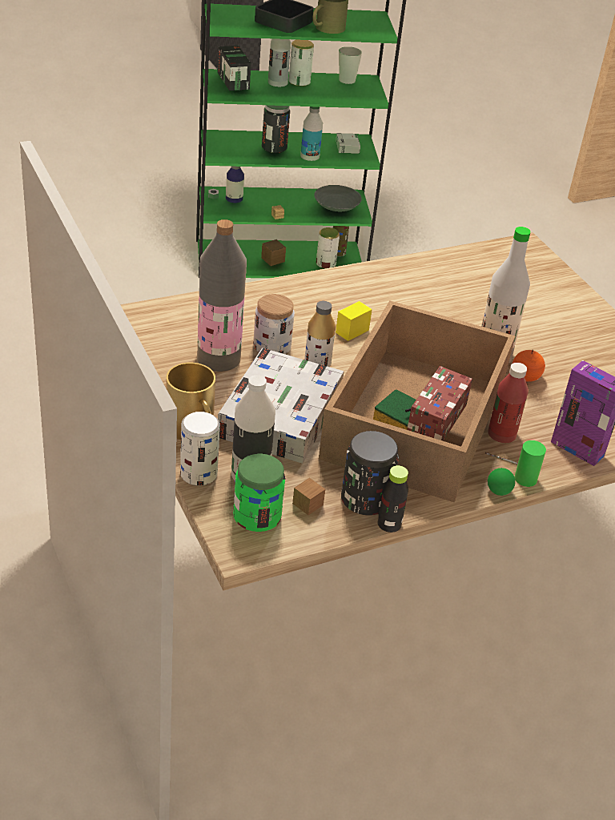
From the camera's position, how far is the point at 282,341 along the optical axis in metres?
2.353

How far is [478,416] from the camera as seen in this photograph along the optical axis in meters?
2.099

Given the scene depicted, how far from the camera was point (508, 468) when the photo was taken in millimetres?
2180

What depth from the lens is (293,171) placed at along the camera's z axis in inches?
170.92

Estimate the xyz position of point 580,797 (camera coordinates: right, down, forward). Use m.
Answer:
(0.559, 0.794, 2.407)

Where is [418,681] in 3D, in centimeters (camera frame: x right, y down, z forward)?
(24.5, 60.0, 259.9)

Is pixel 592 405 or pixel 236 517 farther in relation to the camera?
pixel 592 405

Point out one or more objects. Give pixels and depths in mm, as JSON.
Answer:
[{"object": "block", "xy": [353, 320], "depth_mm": 2416}]

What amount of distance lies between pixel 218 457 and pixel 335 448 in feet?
0.705

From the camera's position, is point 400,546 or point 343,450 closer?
point 343,450

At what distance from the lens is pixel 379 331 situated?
2290 mm

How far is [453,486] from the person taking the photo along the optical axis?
2.074 meters

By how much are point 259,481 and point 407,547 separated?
1058mm

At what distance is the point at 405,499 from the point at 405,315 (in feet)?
1.641

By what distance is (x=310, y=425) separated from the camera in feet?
7.002

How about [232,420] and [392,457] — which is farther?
[232,420]

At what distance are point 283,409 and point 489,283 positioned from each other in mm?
732

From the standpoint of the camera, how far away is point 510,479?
2.091 meters
